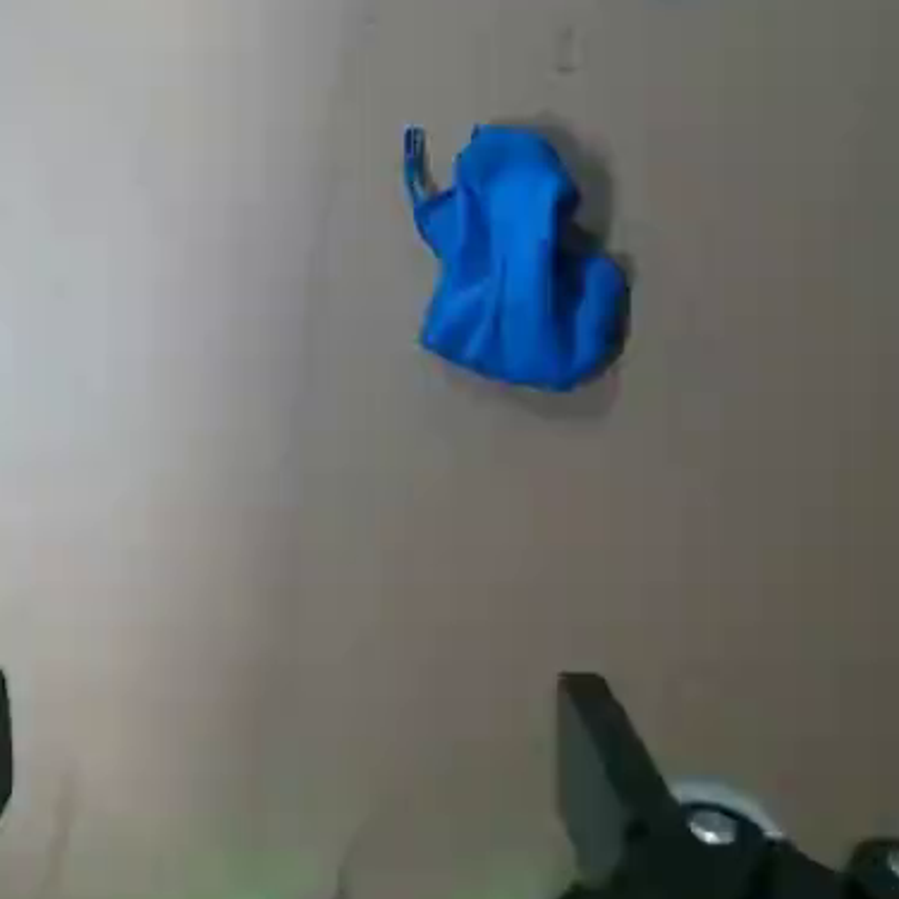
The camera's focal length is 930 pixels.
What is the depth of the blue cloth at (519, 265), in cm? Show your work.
Actual size ≈ 15.4 cm
Edge pixels: (505, 127), (532, 387)
Size in the image = sqrt((532 - 505)^2 + (387 - 127)^2) = 261 px
Depth = focal length * actual size / size in the image = 930 * 15.4 / 261 = 54.9 cm
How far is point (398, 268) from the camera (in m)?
0.582
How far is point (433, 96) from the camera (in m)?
0.562
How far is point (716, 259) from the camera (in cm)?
56.2
